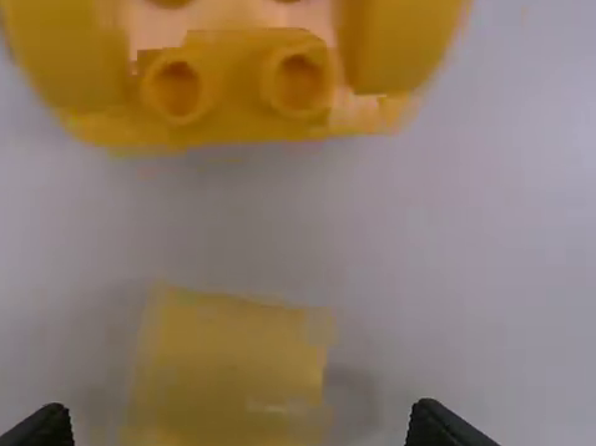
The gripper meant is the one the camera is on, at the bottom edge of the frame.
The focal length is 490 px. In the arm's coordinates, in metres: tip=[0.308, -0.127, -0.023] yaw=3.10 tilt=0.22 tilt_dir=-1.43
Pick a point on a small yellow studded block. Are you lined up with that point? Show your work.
Small yellow studded block: pixel (228, 364)
Spot straight below the gripper: (240, 427)
Offset right in the image: about -0.003 m
Offset up in the image: about 0.014 m
Image right, in the arm's axes = (cos(yaw), sin(yaw)) = (cos(3.10), sin(3.10)) = (-0.999, 0.042)
Image up, in the arm's axes = (-sin(yaw), cos(yaw)) = (-0.042, -0.999)
Move = offset right * image right + offset up * image up = -0.003 * (-0.999, 0.042) + 0.014 * (-0.042, -0.999) = (0.002, -0.014) m
Goal = tip + move = (0.308, -0.127) + (0.002, -0.014) = (0.310, -0.141) m
Length of the move = sqrt(0.002^2 + (-0.014)^2) = 0.014 m
Lined up (within 0.02 m)? 0.014 < 0.02, so yes
